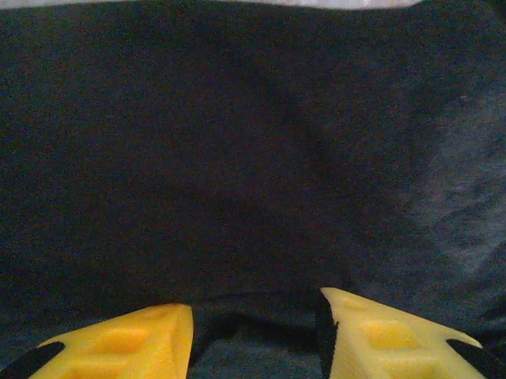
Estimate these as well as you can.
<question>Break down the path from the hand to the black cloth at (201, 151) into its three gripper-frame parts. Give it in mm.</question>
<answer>Left: 15 millimetres / up: 44 millimetres / forward: 14 millimetres.</answer>
